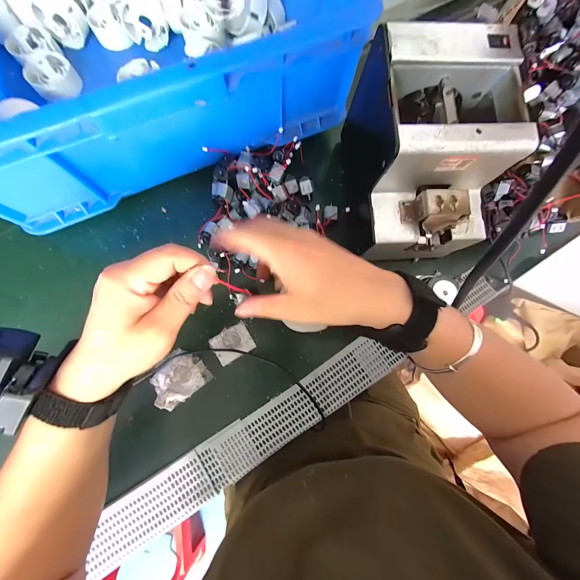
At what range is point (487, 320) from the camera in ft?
2.54

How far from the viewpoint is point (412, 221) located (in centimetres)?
26.9

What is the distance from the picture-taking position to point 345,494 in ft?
0.68

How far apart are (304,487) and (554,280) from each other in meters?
1.43

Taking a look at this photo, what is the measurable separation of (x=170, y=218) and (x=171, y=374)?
0.629 ft

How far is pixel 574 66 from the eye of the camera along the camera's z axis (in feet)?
1.12

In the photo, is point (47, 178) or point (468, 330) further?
point (47, 178)

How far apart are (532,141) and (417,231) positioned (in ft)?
0.35

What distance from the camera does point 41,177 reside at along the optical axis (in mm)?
282

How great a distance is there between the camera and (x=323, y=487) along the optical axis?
0.713 ft

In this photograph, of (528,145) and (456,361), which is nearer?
(456,361)

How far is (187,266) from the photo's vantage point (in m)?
0.17

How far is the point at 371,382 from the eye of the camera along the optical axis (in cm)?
31.4

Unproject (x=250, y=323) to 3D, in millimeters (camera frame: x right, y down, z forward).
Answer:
(-49, 41, 322)

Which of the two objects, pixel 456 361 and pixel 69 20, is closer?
pixel 456 361

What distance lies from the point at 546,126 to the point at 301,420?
1.736 ft

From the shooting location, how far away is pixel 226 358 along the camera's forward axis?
311 mm

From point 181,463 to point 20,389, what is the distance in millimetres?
201

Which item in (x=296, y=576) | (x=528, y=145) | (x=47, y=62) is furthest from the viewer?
(x=47, y=62)

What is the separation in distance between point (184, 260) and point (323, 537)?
0.21 metres

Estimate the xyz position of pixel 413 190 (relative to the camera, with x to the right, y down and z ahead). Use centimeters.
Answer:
(13.0, -10.5, 27.2)

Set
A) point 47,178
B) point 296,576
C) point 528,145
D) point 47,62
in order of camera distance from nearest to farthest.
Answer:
point 296,576, point 528,145, point 47,178, point 47,62

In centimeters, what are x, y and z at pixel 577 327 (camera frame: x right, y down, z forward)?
(76.2, 10.0, 68.5)
